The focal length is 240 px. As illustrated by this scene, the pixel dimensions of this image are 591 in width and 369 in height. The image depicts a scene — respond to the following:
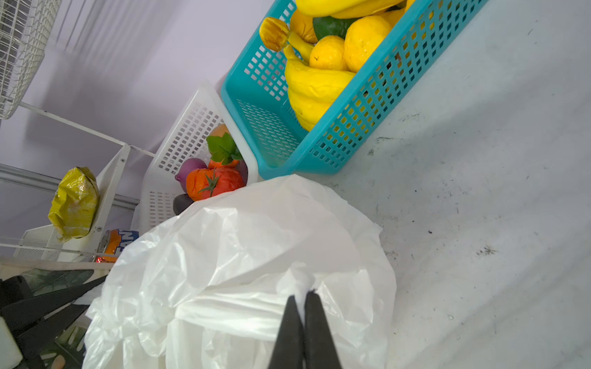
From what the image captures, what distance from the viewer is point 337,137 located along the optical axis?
0.244 m

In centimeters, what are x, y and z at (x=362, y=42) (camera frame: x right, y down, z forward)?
(6.8, -13.6, 23.0)

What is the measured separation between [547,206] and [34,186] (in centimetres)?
111.2

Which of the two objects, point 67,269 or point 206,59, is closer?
point 67,269

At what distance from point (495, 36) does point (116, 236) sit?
706 mm

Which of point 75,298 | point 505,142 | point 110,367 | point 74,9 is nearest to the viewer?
point 110,367

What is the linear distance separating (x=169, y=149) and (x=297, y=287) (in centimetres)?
51.0

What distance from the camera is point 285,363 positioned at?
0.064 metres

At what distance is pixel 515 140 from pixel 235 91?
0.366 metres

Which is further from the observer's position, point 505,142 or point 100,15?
point 100,15

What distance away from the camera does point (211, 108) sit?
0.496 metres

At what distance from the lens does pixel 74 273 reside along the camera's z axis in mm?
334

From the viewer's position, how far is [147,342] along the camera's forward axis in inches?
5.14

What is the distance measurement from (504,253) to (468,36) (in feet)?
0.707

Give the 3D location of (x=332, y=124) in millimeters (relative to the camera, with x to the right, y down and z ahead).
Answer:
(35, -54, 222)

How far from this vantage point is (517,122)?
0.200m

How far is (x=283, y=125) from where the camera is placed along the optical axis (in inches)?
15.42

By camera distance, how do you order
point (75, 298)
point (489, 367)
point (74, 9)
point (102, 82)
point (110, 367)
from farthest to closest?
point (102, 82)
point (74, 9)
point (75, 298)
point (489, 367)
point (110, 367)

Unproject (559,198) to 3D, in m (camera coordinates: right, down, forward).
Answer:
(0.199, 0.010, 0.171)

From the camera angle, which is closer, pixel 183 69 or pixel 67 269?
pixel 67 269

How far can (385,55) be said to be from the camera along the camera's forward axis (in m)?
0.187

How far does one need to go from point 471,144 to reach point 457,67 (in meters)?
0.089

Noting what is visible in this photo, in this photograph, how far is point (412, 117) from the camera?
265mm
